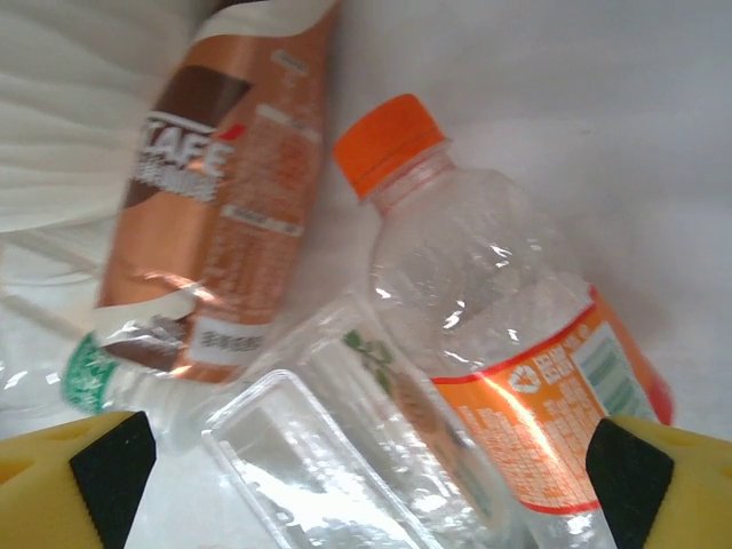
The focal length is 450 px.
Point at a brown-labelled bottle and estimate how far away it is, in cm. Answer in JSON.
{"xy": [229, 193], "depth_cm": 12.4}
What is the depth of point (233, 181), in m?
0.12
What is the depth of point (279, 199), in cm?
13.0
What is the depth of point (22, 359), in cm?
23.8
